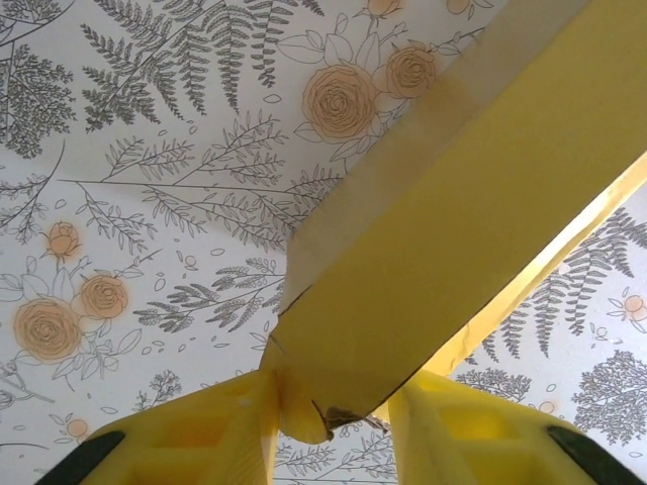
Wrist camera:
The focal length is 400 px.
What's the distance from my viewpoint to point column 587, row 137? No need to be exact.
around 3 inches
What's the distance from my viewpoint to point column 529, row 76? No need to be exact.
around 3 inches
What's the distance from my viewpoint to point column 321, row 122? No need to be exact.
around 8 inches
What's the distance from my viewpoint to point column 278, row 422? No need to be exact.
around 4 inches
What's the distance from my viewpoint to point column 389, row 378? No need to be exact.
around 3 inches
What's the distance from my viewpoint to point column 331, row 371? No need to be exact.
around 3 inches
